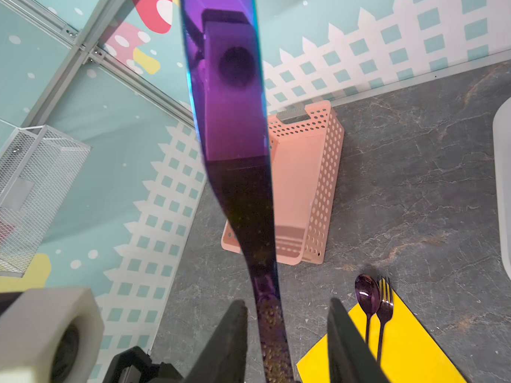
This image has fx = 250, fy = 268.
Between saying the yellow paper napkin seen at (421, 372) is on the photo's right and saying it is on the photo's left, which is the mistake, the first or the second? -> the second
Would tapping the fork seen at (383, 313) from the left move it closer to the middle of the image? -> no
